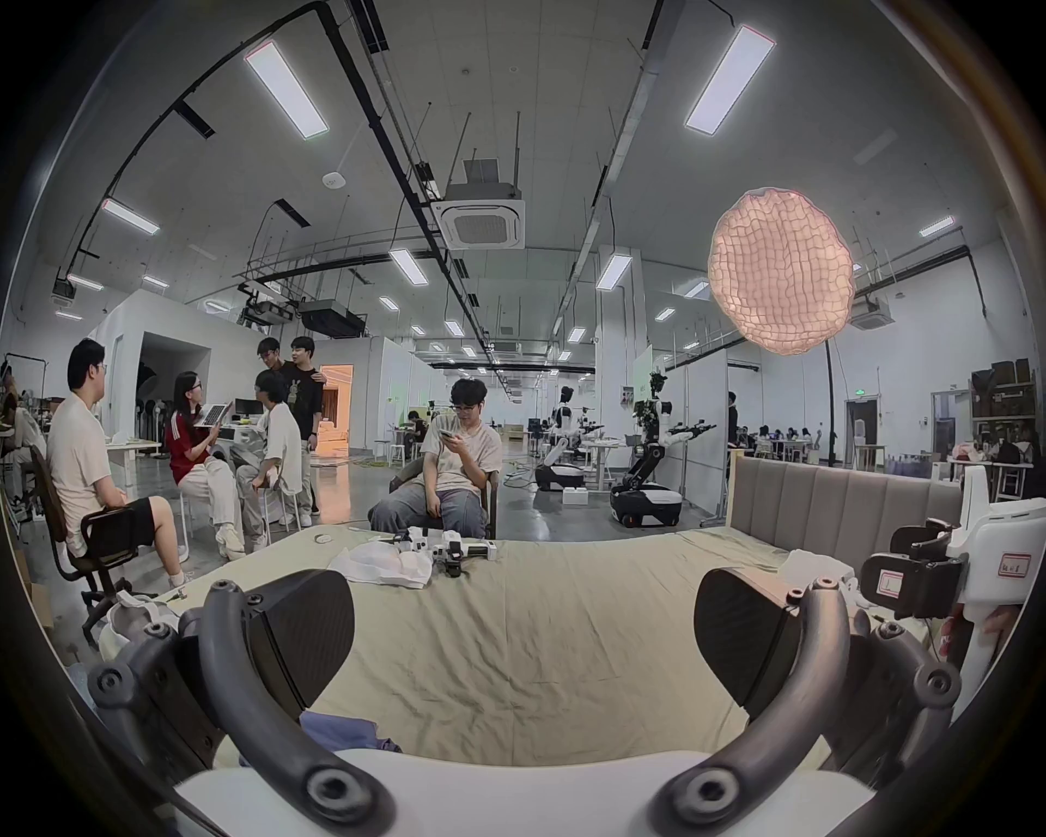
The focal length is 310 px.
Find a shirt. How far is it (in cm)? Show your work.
Pixel: (481, 443)
Edge pixels: (421, 450), (502, 458)
Apparent size = √((502 - 421)² + (458 - 450)²) = 81 px
Physical size ≈ 48.9 cm
Distance = focal length · physical size / apparent size = 310 · 48.9 / 81 = 187.1 cm
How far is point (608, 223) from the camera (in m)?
5.291
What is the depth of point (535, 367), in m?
8.035
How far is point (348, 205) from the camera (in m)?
4.475
